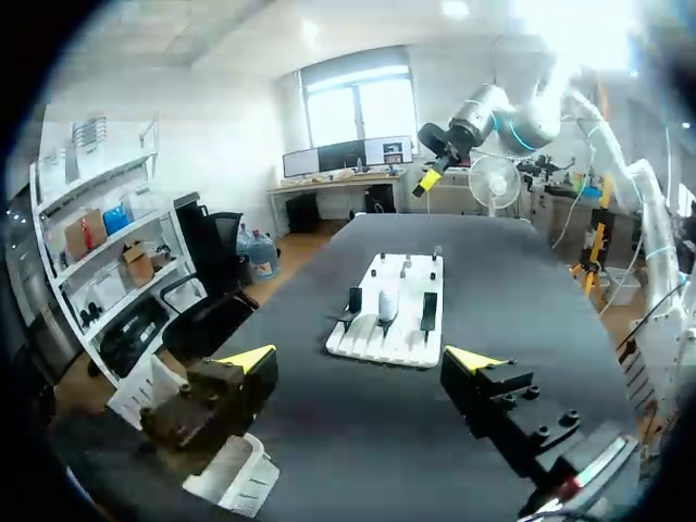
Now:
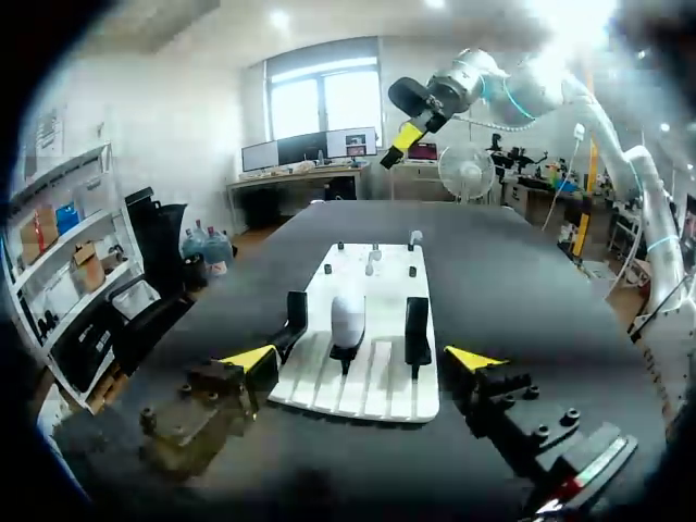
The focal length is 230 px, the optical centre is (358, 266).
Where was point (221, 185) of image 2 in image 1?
[263, 190]
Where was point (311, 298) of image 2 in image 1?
[364, 292]
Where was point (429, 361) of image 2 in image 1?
[434, 329]
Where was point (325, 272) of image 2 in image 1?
[372, 275]
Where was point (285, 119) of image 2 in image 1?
[322, 126]
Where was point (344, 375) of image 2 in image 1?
[384, 336]
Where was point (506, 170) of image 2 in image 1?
[534, 178]
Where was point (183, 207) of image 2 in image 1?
[239, 215]
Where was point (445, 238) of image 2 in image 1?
[463, 250]
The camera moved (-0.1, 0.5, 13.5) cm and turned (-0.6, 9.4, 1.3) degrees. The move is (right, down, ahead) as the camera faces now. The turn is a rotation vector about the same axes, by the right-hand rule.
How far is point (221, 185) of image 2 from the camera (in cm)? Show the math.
Match in image 1: (263, 190)
Lens distortion: too large to triangulate
Depth ≈ 237.7 cm
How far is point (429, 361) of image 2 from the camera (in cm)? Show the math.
Match in image 1: (434, 329)
Lens distortion: too large to triangulate
Depth ≈ 15.8 cm
